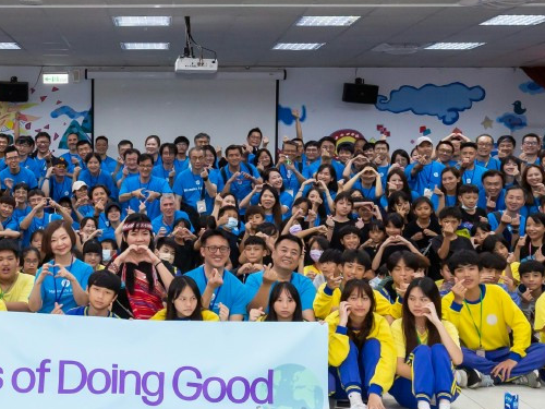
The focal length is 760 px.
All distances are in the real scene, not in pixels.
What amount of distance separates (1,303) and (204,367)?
55.5 inches

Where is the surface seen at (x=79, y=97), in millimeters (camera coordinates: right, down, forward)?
(-3418, -1887, 12940)

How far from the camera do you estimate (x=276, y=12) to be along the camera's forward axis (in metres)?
8.71

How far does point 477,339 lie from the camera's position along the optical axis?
17.2ft

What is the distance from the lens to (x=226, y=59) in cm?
1246

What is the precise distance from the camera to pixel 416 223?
6888 millimetres

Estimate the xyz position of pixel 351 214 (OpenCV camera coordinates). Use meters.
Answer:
(0.62, 0.08, 6.84)

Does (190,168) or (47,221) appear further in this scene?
(190,168)

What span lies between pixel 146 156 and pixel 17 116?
6073 millimetres

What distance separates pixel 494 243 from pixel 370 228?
999 millimetres

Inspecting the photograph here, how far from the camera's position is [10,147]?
801cm

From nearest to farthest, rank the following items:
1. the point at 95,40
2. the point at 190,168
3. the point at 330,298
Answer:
1. the point at 330,298
2. the point at 190,168
3. the point at 95,40

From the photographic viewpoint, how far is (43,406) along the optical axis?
3819 mm

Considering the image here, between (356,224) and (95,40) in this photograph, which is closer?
(356,224)

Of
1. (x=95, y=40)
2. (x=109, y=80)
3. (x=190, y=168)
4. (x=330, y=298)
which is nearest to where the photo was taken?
(x=330, y=298)

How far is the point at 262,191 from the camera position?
714 centimetres

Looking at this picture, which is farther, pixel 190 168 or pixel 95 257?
pixel 190 168

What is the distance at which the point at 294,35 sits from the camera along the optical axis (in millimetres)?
10258

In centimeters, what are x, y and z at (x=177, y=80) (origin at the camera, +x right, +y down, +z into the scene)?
(-170, -217, 1311)

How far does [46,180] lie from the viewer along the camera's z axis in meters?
7.51

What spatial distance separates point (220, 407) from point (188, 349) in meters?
0.33

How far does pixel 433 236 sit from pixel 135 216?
8.89ft

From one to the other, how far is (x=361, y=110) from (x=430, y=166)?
5524 mm
